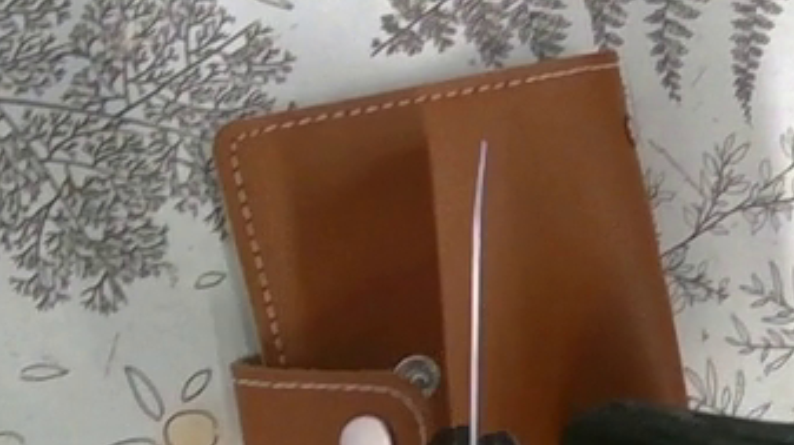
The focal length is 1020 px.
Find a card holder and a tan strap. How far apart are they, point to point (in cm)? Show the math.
Card holder: at (345, 177), depth ≈ 18.2 cm
Tan strap: at (298, 401), depth ≈ 17.3 cm
Gap across the image ≈ 4.0 cm
Depth gap = 18.2 - 17.3 = 0.9 cm
Straight-line distance = √(gap across the image² + depth gap²) = √(4.0² + 0.9²) = 4.1 cm
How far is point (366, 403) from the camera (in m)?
0.168
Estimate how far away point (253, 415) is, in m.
0.178
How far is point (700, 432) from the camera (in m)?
0.168
